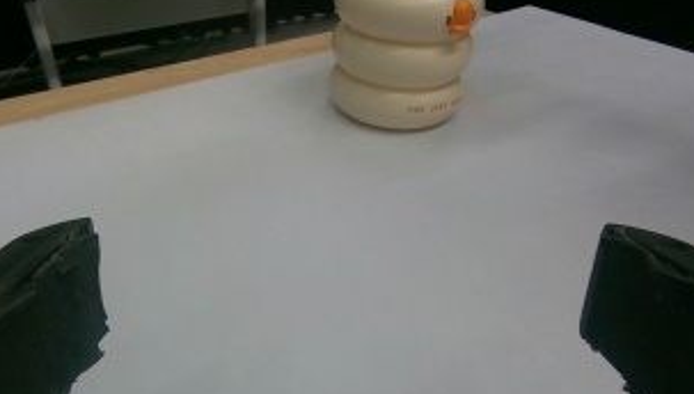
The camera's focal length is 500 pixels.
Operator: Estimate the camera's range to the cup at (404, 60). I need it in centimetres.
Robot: 34.3 centimetres.
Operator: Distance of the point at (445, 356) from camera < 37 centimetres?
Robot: Yep.
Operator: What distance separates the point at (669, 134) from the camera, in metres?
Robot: 0.408 metres.
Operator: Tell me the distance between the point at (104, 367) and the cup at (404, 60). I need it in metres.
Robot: 0.260 metres.
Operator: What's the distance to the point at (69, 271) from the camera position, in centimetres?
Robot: 7.2 centimetres.
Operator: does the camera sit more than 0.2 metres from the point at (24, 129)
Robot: Yep.
